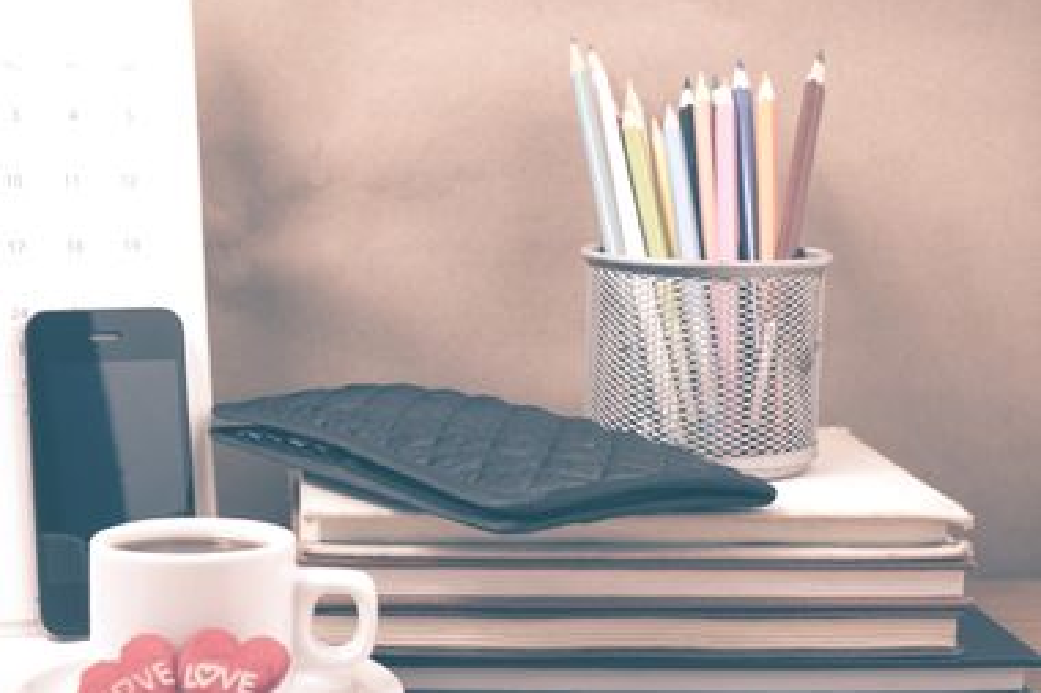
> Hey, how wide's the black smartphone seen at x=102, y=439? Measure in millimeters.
52 mm wide.
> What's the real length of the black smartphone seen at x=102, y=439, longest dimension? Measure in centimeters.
Roughly 10.7 cm at its longest.
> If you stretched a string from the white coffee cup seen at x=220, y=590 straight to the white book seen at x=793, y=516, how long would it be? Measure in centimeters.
~18.1 cm
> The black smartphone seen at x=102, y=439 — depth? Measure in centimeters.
Roughly 96.5 cm from the viewpoint.
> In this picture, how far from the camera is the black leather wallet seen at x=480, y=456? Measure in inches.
It's about 36.0 in away.
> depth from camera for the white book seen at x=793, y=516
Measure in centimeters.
The white book seen at x=793, y=516 sits about 89.6 cm away.
